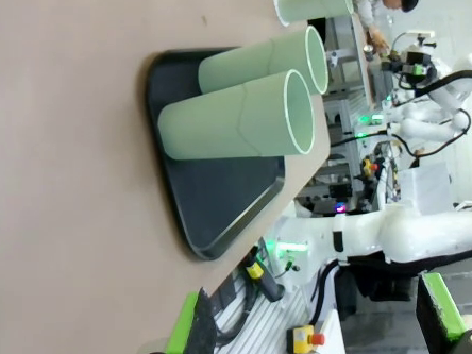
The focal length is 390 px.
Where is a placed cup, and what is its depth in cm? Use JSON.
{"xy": [263, 116], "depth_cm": 35.7}
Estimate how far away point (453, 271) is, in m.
4.22
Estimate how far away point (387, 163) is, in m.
2.67
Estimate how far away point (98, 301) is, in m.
0.30
